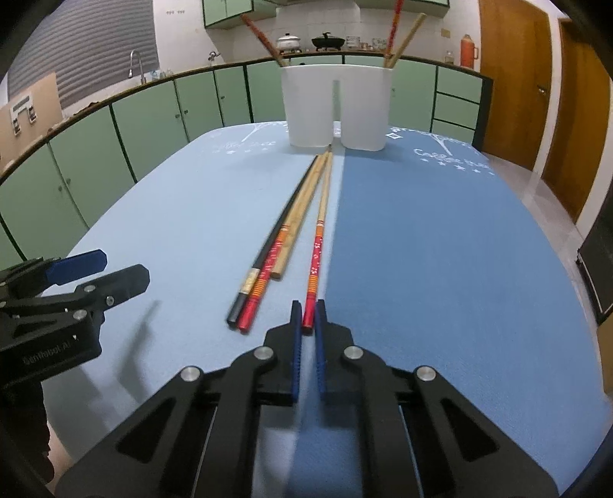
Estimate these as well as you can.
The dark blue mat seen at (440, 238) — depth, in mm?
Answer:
Around 170 mm.
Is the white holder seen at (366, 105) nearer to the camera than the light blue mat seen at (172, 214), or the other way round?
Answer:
The light blue mat.
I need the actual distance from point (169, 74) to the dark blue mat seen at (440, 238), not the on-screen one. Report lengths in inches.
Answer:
Around 96.7 in.
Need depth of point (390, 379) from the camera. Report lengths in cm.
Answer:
Around 6.1 cm.
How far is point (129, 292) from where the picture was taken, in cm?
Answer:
Around 10.9 cm.
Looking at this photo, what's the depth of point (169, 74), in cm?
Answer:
Around 141.3 cm.
